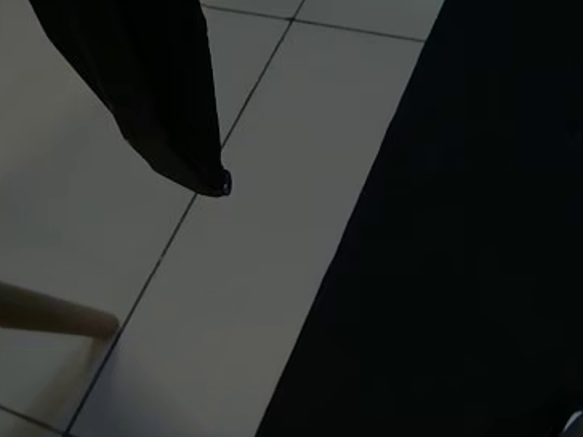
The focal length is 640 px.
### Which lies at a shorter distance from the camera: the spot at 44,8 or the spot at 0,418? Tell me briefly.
The spot at 44,8, I think.

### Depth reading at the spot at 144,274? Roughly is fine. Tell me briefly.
0.66 metres from the camera.

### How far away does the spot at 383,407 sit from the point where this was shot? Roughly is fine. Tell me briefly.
Around 0.52 metres.

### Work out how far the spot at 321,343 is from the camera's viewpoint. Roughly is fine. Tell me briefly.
Roughly 0.57 metres from the viewpoint.

